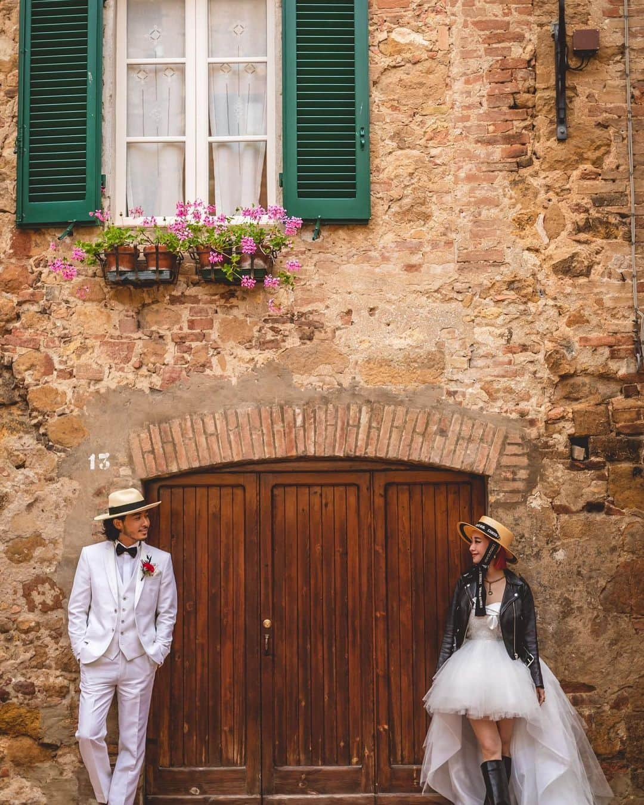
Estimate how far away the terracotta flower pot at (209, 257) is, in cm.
548.8
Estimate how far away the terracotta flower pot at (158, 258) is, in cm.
546.1
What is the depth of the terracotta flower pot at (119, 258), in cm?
546.1
